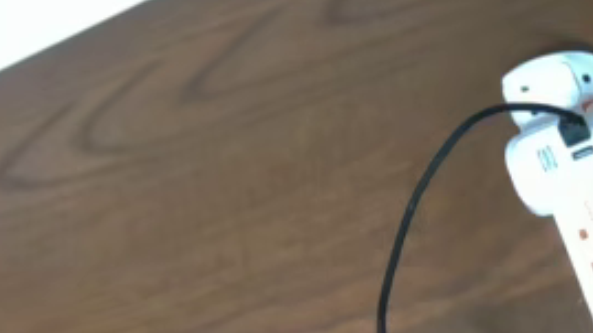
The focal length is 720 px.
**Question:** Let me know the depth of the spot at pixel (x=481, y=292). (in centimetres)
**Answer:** The camera is 46.7 cm from the spot at pixel (x=481, y=292).

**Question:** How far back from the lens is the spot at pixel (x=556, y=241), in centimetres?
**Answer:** Looks like 45.6 cm.

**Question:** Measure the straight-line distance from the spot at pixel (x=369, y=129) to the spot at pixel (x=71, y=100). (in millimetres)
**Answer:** The distance is about 282 mm.

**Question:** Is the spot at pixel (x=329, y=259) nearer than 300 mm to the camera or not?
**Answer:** No.

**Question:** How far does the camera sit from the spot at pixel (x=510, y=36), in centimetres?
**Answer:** I'd say 51.7 cm.

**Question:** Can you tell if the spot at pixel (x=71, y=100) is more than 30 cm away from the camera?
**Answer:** Yes.

